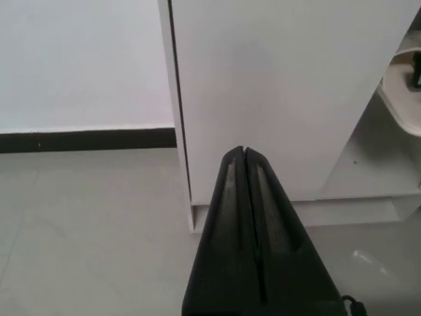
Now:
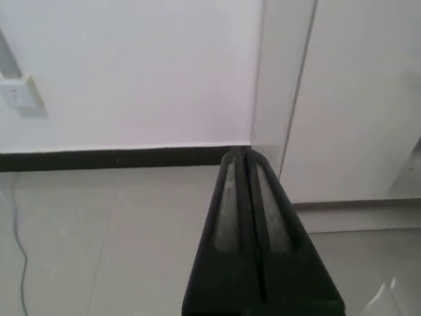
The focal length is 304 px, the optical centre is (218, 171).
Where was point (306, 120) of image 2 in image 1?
[191, 119]
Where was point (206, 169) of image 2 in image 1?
[134, 153]
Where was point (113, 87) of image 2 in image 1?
[1, 63]
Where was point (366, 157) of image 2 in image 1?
[282, 159]
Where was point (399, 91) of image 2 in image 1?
[306, 84]
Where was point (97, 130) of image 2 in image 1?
out of view
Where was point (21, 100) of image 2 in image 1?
out of view
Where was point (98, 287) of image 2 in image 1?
out of view
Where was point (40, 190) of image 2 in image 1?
out of view
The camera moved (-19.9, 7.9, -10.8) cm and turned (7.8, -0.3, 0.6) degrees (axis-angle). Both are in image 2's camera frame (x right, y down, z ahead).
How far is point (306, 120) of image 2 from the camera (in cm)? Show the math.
Match in image 1: (191, 119)
Lens distortion: small
With the camera's turn undone = (191, 119) rotated by (-7.8, 0.3, -0.6) degrees = (193, 161)
Disparity in x = 193 - 306 = -113 px
Pixels from centre = 193 - 218 = -25 px
Depth = (focal length · move right - pixels from centre · move ahead) / disparity = (304 · (-19.9) - (-25) · (-10.8)) / (-113) = (-6049.6 - 270) / (-113) = -6319.6 / (-113) = 55.9 cm
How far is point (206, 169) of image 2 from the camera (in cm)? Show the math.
Match in image 1: (134, 153)
Lens distortion: small
With the camera's turn undone = (134, 153) rotated by (-7.8, 0.3, -0.6) degrees = (136, 195)
Disparity in x = 136 - 206 = -70 px
Pixels from centre = 136 - 218 = -82 px
Depth = (focal length · move right - pixels from centre · move ahead) / disparity = (304 · (-19.9) - (-82) · (-10.8)) / (-70) = (-6049.6 - 885.6) / (-70) = -6935.2 / (-70) = 99.1 cm
